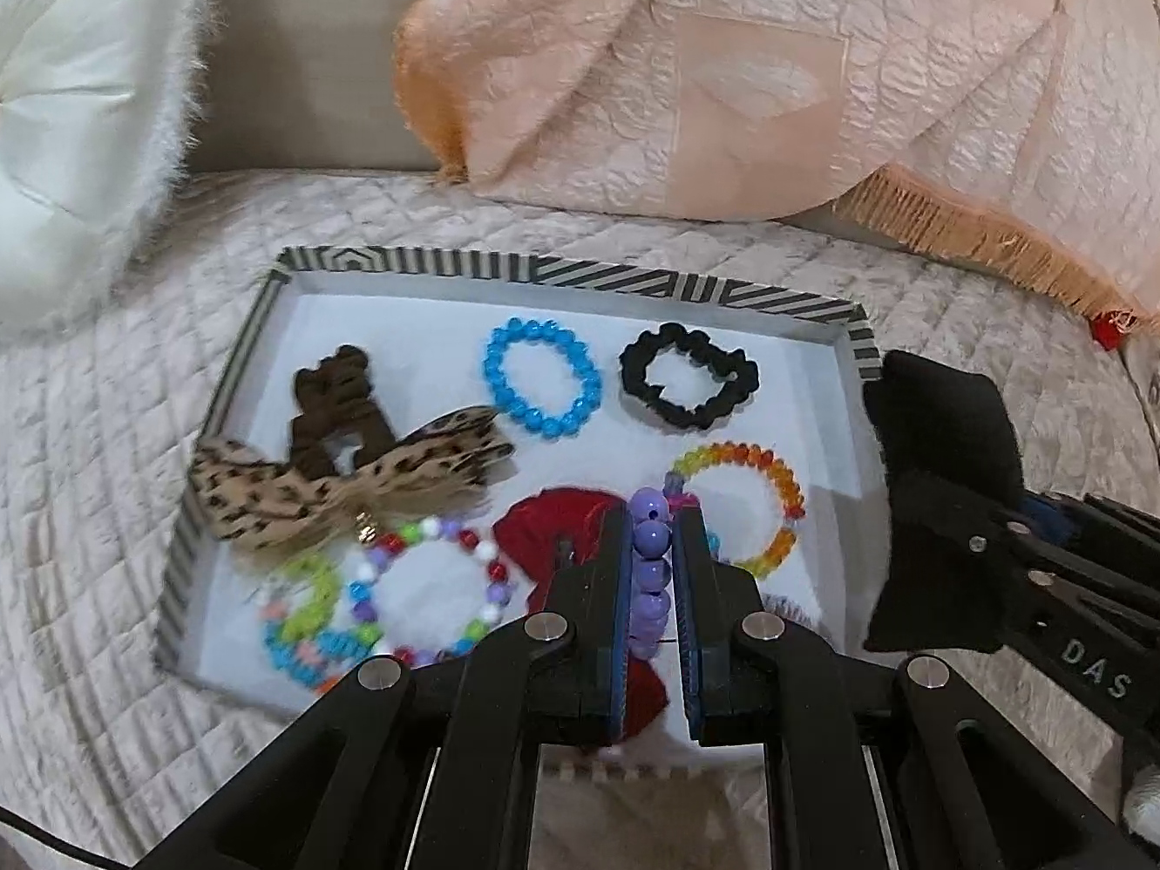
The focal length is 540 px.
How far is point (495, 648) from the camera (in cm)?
7.2
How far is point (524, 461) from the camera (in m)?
0.24
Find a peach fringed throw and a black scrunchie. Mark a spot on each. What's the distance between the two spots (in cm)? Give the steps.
Peach fringed throw: at (966, 37), depth: about 22.4 cm
Black scrunchie: at (739, 375), depth: about 27.2 cm
Offset in the image plane: about 24.9 cm
Depth offset = 27.2 - 22.4 = 4.8 cm
Straight-line distance = sqrt(offset in the image plane^2 + depth offset^2) = sqrt(24.9^2 + 4.8^2) = 25.4 cm
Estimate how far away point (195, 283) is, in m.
0.26
